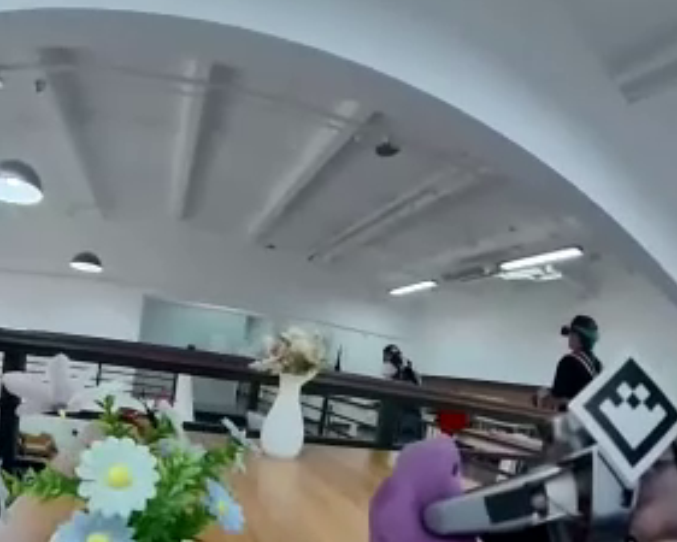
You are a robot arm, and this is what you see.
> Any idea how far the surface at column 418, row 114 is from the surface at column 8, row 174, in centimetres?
Looks like 270.5cm.
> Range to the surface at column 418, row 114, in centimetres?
Around 175.4cm.
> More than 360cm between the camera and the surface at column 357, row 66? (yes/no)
no
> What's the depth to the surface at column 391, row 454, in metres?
It's about 1.113m away.
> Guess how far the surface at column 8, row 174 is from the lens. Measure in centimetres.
Roughly 205.5cm from the viewpoint.
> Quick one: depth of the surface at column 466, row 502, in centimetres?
Depth: 23.8cm.
